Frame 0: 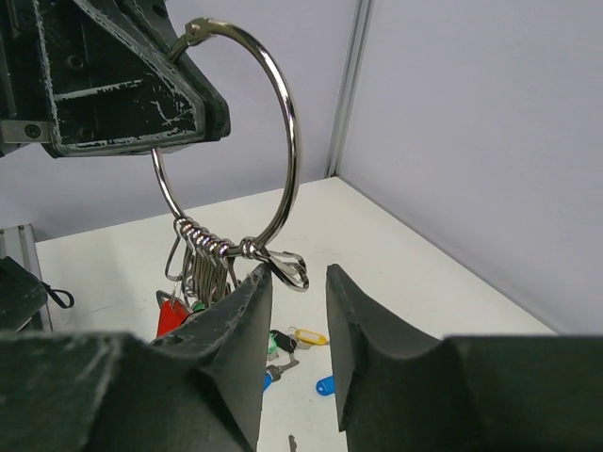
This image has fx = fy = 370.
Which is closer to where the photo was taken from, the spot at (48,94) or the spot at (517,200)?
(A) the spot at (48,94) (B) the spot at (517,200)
(A) the spot at (48,94)
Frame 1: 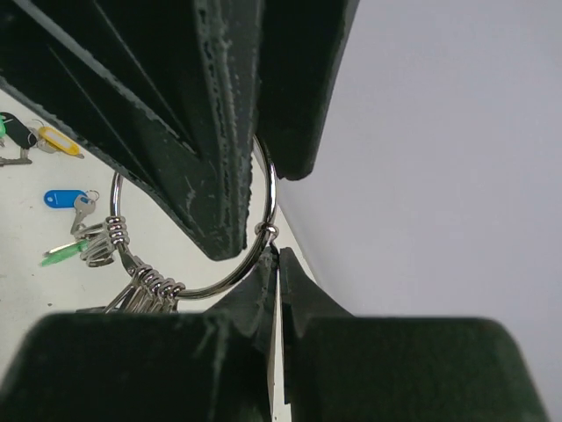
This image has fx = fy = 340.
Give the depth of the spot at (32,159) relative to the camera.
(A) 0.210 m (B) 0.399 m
(B) 0.399 m
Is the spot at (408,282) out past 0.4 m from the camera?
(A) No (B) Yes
(B) Yes
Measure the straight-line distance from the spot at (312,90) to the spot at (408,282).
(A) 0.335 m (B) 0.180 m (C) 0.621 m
(C) 0.621 m
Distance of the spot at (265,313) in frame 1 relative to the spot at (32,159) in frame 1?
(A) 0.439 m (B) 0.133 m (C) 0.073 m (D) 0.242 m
(A) 0.439 m
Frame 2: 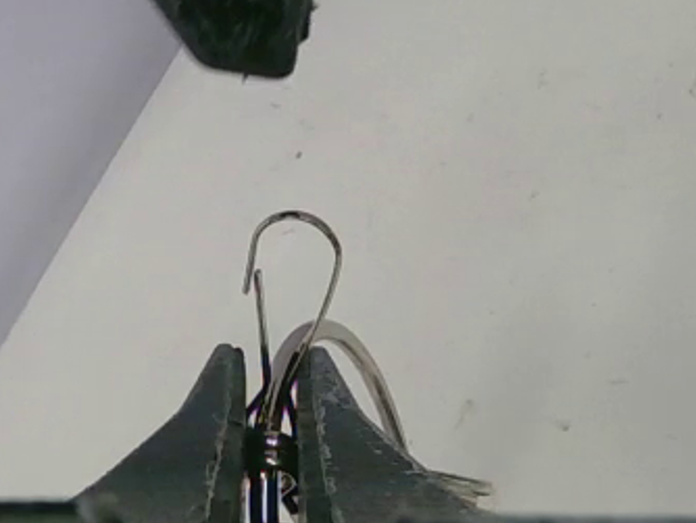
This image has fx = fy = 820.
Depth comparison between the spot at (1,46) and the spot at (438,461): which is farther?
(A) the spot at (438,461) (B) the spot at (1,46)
(B) the spot at (1,46)
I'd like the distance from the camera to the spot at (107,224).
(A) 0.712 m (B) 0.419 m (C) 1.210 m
(A) 0.712 m
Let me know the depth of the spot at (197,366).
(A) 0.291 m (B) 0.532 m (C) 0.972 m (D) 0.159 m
(B) 0.532 m
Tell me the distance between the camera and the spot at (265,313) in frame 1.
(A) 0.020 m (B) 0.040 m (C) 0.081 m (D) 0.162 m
(C) 0.081 m
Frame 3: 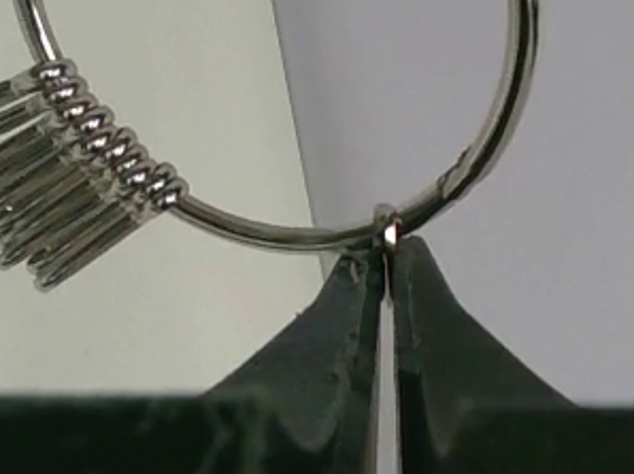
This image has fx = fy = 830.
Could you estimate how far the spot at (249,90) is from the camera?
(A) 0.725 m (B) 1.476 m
(A) 0.725 m
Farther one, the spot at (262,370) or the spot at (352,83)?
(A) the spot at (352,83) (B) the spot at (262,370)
(A) the spot at (352,83)
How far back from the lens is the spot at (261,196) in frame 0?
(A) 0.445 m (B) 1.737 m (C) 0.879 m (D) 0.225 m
(C) 0.879 m
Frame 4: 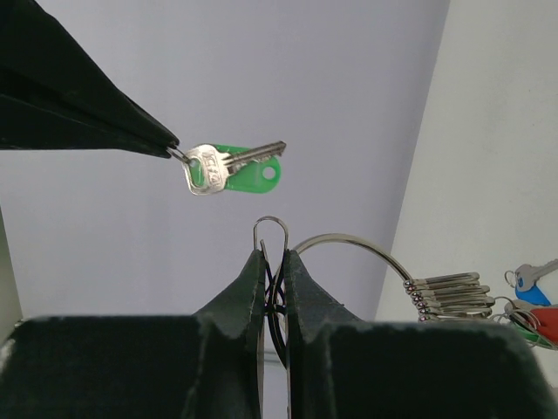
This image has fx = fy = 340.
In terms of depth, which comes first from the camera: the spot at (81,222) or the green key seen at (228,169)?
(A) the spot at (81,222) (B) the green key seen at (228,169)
(B) the green key seen at (228,169)
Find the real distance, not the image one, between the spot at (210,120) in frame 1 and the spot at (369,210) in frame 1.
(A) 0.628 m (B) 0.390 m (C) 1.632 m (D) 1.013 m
(A) 0.628 m
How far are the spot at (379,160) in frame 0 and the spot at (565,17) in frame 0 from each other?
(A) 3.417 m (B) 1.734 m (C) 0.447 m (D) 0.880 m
(C) 0.447 m
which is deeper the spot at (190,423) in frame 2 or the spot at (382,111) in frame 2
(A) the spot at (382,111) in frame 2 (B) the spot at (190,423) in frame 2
(A) the spot at (382,111) in frame 2
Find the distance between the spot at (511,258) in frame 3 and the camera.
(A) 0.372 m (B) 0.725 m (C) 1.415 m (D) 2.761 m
(B) 0.725 m
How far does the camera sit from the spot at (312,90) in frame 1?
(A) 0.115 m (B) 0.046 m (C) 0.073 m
(A) 0.115 m
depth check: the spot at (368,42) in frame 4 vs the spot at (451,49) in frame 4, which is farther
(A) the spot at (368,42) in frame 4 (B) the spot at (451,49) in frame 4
(A) the spot at (368,42) in frame 4
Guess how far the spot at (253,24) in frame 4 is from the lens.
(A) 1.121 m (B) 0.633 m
(B) 0.633 m
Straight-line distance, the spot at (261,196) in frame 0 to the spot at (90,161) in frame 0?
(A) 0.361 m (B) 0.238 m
(A) 0.361 m
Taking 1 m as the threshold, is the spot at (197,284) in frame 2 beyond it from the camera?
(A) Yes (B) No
(B) No
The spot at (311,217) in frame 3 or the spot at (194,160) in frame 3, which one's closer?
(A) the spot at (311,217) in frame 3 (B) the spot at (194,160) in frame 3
(B) the spot at (194,160) in frame 3
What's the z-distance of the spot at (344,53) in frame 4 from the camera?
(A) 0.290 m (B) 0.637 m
(B) 0.637 m
